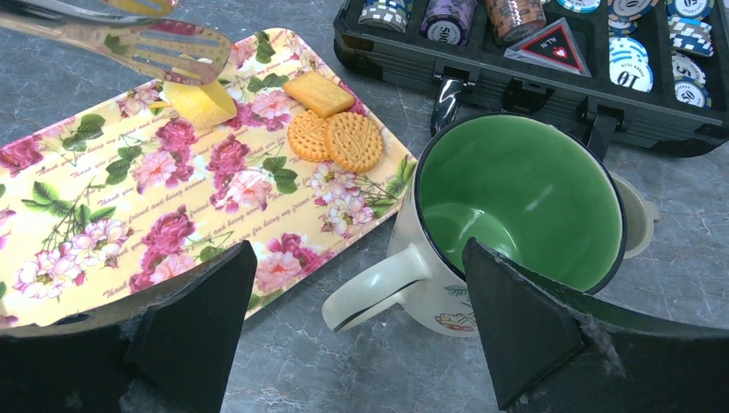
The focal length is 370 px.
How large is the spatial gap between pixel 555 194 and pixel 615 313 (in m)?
0.148

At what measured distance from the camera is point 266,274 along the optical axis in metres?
0.256

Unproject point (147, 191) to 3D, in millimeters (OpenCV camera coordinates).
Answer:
(-161, -12, 276)

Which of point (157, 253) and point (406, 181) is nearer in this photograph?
point (157, 253)

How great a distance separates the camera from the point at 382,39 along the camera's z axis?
0.959 feet

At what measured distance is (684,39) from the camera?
313 millimetres

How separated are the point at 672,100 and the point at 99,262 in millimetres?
438

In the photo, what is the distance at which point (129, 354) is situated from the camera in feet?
0.228

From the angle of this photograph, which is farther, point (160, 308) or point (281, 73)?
point (281, 73)

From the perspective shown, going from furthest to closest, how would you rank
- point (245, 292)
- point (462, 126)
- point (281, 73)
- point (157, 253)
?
1. point (281, 73)
2. point (157, 253)
3. point (462, 126)
4. point (245, 292)

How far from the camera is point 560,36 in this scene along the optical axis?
1.018ft

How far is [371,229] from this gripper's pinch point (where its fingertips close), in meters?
0.113

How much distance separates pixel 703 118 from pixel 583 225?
0.183 meters

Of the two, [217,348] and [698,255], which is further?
[698,255]

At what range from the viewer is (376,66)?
0.316 m

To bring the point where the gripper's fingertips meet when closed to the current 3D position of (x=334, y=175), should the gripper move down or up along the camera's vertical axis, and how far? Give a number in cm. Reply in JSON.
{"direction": "up", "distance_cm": 4.2}

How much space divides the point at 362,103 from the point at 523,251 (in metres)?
0.168

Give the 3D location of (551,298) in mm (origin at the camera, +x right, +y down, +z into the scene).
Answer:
(44, 21, 87)

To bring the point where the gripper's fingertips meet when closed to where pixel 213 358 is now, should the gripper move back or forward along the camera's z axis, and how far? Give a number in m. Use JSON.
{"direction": "back", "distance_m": 0.041}

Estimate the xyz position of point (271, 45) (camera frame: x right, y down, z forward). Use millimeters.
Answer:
(-85, -151, 344)

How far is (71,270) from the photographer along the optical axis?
24.8 centimetres

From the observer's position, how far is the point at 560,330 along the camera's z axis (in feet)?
0.253

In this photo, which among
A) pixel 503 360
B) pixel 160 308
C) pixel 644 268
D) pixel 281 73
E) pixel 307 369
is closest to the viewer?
pixel 160 308

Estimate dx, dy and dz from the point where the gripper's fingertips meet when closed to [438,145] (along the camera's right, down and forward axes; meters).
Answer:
(0.040, -0.048, 0.039)

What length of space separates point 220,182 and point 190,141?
0.048m

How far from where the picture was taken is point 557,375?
0.258 feet

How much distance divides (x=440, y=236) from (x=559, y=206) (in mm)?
85
